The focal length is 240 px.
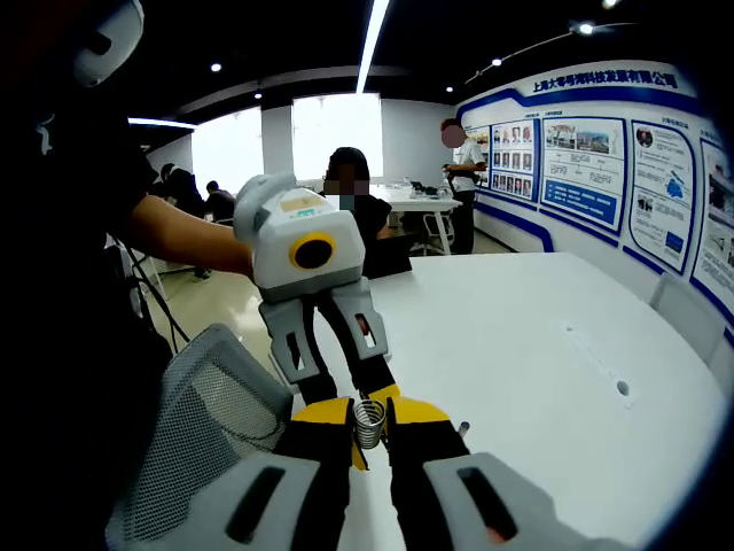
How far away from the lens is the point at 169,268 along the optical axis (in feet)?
9.81

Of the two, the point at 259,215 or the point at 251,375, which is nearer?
the point at 259,215

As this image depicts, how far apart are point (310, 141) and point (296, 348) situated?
4.86m

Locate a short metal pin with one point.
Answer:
(462, 427)

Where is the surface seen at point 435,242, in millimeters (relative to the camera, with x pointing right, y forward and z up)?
(734, 2694, 479)

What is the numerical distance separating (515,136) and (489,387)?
11.264 feet

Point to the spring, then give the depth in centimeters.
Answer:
(367,420), 10.8 centimeters

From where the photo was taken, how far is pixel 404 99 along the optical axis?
12.154 ft

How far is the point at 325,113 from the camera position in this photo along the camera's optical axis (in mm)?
3732

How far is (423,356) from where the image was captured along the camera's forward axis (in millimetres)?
412

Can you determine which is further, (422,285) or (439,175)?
(439,175)

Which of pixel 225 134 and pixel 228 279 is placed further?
pixel 225 134

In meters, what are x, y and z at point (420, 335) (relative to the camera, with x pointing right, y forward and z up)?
(0.096, 0.464, -0.101)

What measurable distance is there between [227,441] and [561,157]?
3078 mm

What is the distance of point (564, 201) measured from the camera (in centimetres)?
185.6

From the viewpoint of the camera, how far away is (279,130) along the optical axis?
377.7 cm

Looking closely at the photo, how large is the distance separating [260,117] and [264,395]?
518.7cm

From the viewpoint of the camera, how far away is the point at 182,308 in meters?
2.05

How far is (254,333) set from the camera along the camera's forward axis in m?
1.73
